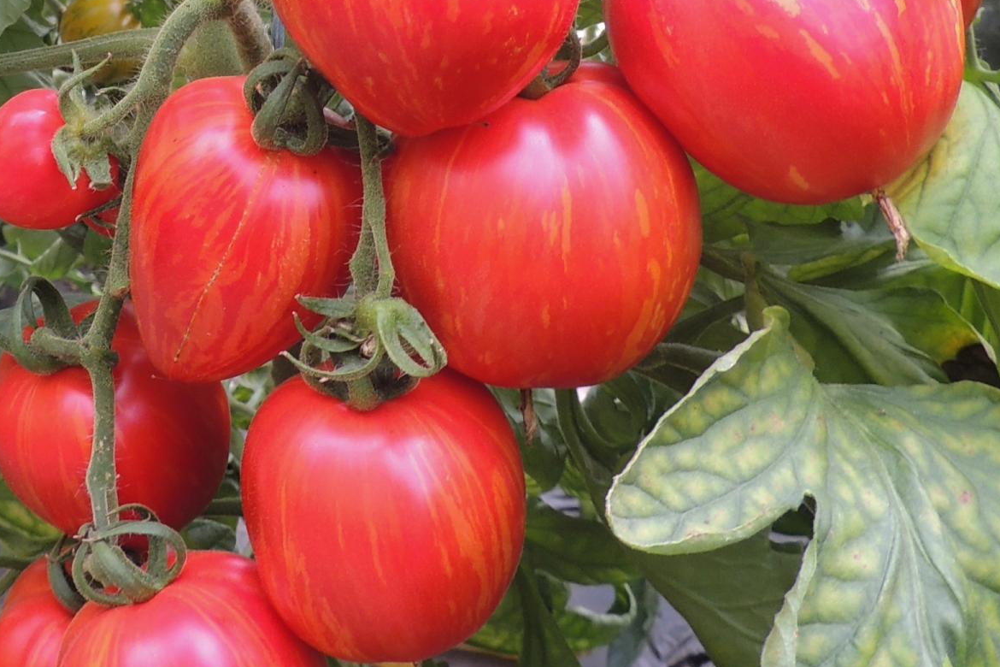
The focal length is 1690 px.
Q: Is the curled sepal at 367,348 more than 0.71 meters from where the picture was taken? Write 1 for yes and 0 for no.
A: 0
